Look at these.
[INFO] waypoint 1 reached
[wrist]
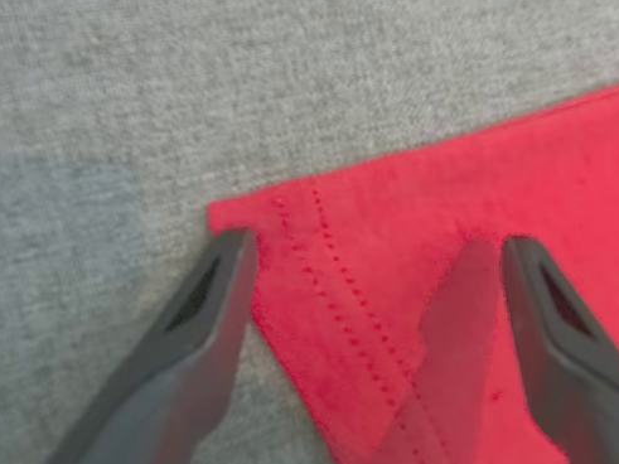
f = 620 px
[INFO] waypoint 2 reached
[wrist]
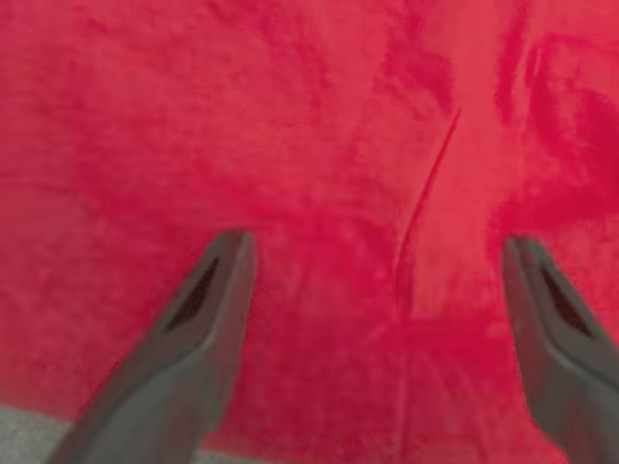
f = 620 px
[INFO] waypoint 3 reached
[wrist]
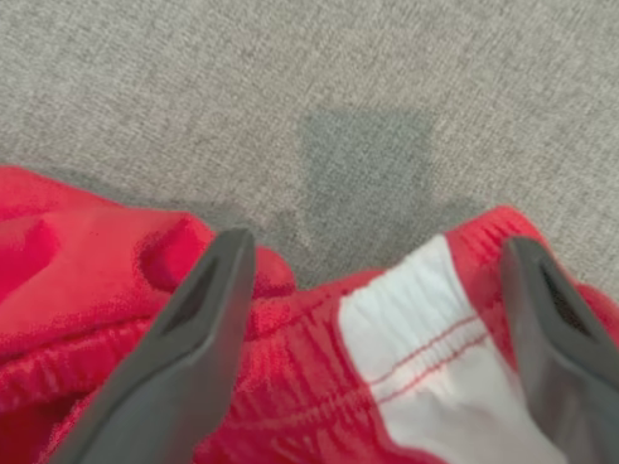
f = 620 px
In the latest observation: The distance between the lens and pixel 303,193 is 15.7 cm.
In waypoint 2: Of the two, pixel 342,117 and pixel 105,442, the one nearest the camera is pixel 105,442.
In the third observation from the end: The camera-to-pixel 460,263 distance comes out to 10.6 cm.
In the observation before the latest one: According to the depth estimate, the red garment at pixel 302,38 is 12.4 cm from the camera.
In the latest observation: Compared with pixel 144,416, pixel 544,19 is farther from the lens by 8.1 cm.
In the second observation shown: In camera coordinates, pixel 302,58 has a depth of 12.4 cm.
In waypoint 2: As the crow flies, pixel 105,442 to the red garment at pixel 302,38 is 8.6 cm.
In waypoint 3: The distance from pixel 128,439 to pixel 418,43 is 11.9 cm.
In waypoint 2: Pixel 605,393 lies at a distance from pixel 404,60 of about 7.8 cm.
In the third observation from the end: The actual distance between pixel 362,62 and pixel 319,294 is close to 3.8 cm.
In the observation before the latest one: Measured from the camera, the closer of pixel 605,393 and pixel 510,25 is pixel 605,393.
